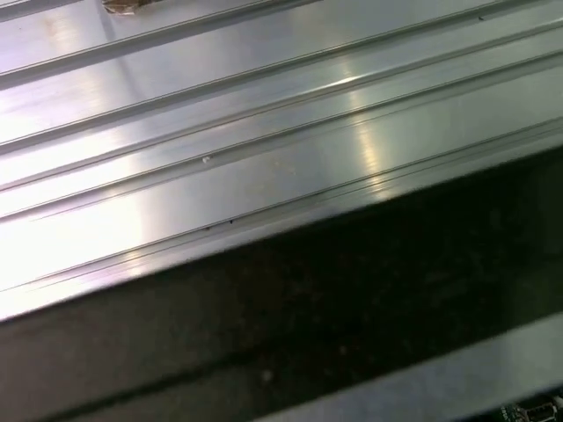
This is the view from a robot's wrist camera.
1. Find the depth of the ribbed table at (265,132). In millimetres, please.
Maybe 207 millimetres.
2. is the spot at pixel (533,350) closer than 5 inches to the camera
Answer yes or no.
No
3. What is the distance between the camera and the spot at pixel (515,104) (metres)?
Depth: 0.214 metres.
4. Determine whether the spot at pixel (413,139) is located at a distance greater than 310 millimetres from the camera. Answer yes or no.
No
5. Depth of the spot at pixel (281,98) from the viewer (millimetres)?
Roughly 208 millimetres from the viewpoint.
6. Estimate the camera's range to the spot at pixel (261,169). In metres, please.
The depth is 0.208 metres.
